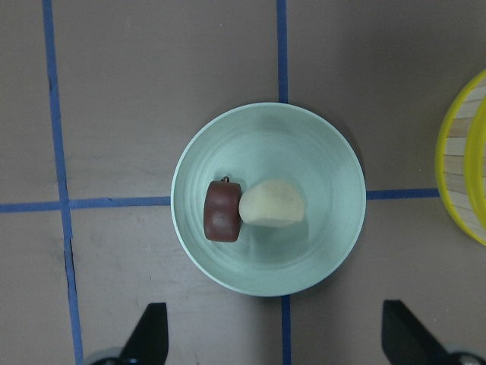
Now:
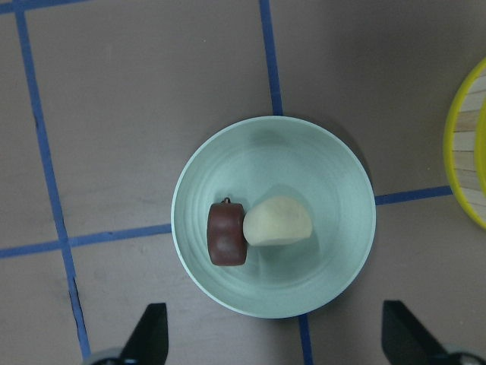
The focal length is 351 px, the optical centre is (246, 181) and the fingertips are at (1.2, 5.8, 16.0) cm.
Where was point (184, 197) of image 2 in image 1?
[186, 172]
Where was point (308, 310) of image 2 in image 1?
[292, 292]
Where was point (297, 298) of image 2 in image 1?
[283, 279]
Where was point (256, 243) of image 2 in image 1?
[250, 221]
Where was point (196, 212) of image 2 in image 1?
[195, 188]
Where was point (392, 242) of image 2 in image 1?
[378, 236]
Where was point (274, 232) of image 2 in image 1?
[268, 212]
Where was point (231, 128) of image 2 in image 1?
[237, 110]
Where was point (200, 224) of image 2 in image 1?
[198, 200]
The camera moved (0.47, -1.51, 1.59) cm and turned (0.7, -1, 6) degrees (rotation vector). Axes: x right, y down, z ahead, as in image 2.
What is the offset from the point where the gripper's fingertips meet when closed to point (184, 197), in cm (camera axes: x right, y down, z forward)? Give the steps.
Same point in image 1: (186, 172)
Lens distortion: small
With the camera's turn undone = (186, 172) rotated by (-0.7, 1, -6) degrees = (192, 182)
Shift in y = 182 - 197 = -15 px
Pixels from centre = 182 - 181 = 1 px
Depth = (focal length * move down - pixels from centre * move ahead) / shift = (351 * (-1.51) - 1 * 1.59) / (-15) = (-530.01 - 1.59) / (-15) = -531.6 / (-15) = 35.4 cm
Right of the camera = (x - centre x) * depth / focal length = (184 - 246) * 35.4 / 351 = -6.3 cm
Down from the camera = (y - centre y) * depth / focal length = (197 - 181) * 35.4 / 351 = 1.6 cm
Offset = (right, down, depth) - fingertips = (-6.3, 1.6, 35.4) - (1.2, 5.8, 16.0) = (-7.5, -4.2, 19.4) cm
Is that point where the fingertips would close? no
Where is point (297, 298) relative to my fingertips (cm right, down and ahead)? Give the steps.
Same point in image 1: (283, 279)
Lens distortion: small
With the camera's turn undone = (283, 279) rotated by (-0.7, 1, -6) degrees = (300, 279)
Shift in y = 279 - 298 = -19 px
Pixels from centre = 279 - 181 = 98 px
Depth = (focal length * move down - pixels from centre * move ahead) / shift = (351 * (-1.51) - 98 * 1.59) / (-19) = (-530.01 - 155.82) / (-19) = -685.83 / (-19) = 36.1 cm
Right of the camera = (x - centre x) * depth / focal length = (297 - 246) * 36.1 / 351 = 5.2 cm
Down from the camera = (y - centre y) * depth / focal length = (298 - 181) * 36.1 / 351 = 12.0 cm
Offset = (right, down, depth) - fingertips = (5.2, 12.0, 36.1) - (1.2, 5.8, 16.0) = (4.0, 6.2, 20.1) cm
Is that point where the fingertips would close? no
